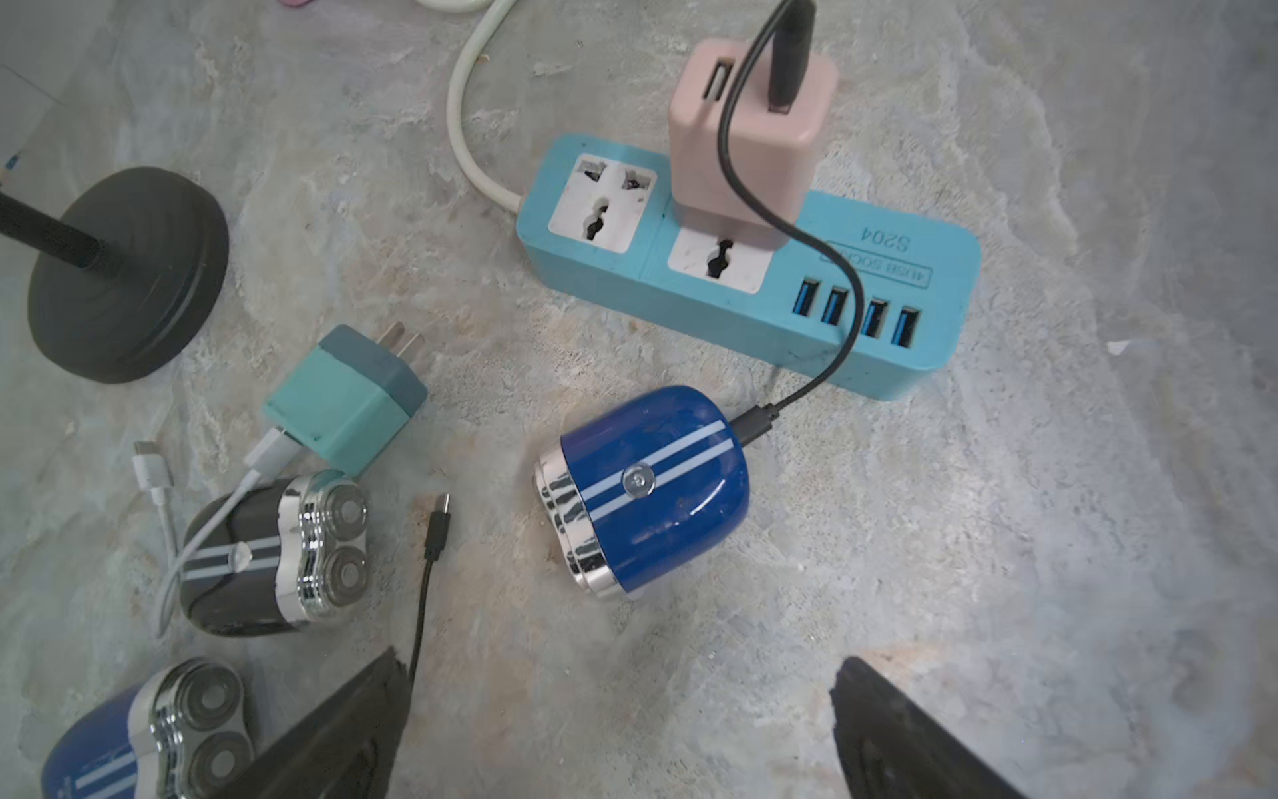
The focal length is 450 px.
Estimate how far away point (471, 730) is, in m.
0.163
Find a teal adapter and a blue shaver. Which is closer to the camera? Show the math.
Teal adapter: at (353, 392), depth ≈ 17.5 cm
Blue shaver: at (641, 481), depth ≈ 14.5 cm
Comparison: 14.5 < 17.5
Closer: blue shaver
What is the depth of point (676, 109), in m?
0.126
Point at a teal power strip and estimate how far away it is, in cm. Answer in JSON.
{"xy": [916, 259], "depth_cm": 14.5}
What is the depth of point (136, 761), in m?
0.155
